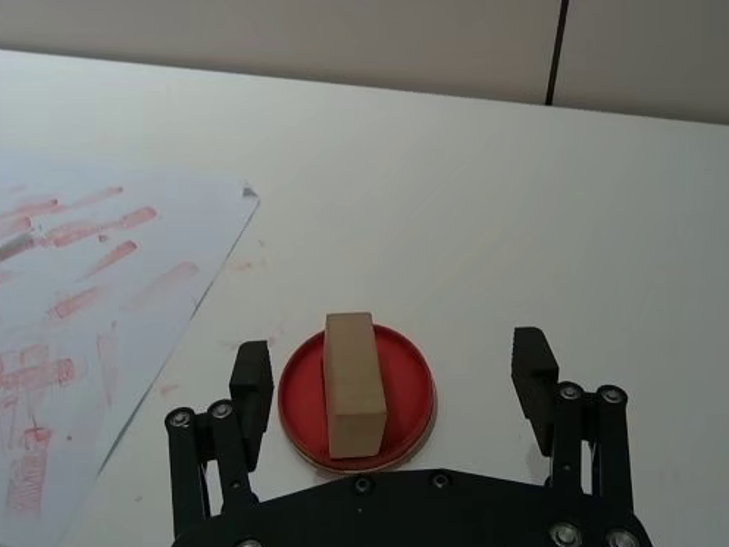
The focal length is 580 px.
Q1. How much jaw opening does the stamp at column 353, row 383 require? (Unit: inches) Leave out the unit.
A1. 0.9

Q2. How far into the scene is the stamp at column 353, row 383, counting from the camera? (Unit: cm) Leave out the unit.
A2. 21.4

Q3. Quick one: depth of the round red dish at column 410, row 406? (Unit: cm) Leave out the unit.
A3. 24.3

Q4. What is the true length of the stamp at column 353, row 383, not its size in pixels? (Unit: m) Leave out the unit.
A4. 0.055

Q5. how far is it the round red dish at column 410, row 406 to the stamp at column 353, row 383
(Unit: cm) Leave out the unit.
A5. 4.2

